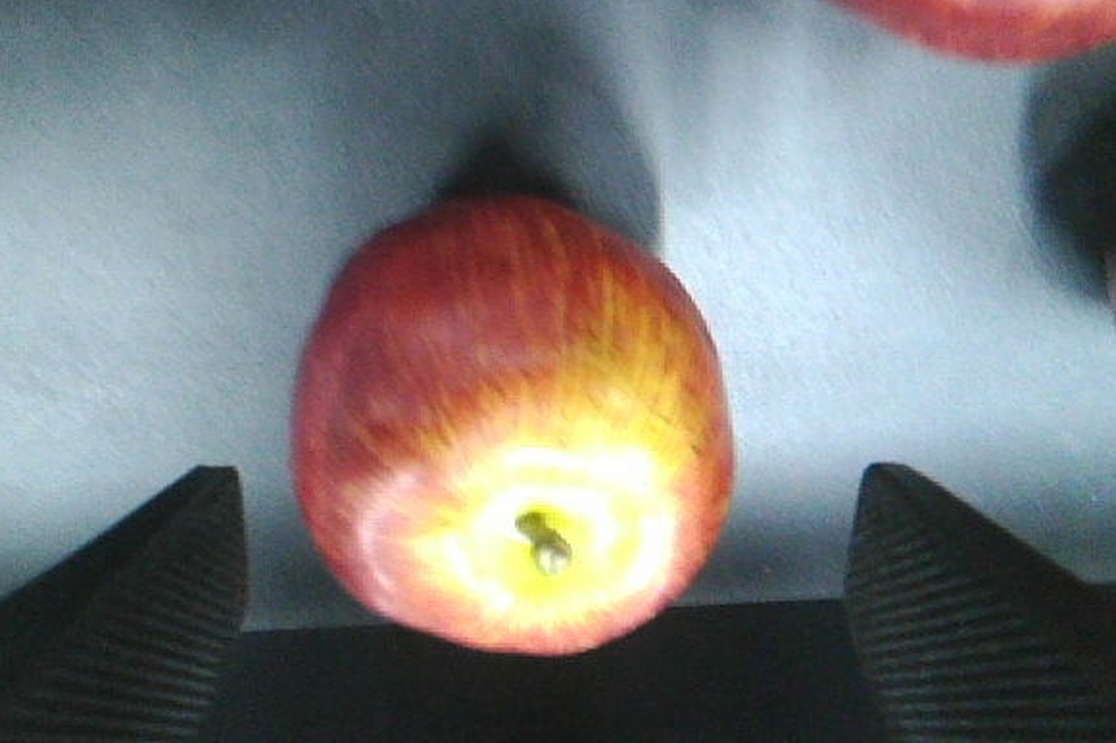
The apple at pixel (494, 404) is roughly 0.068 meters across.
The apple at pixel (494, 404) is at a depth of 0.136 meters.
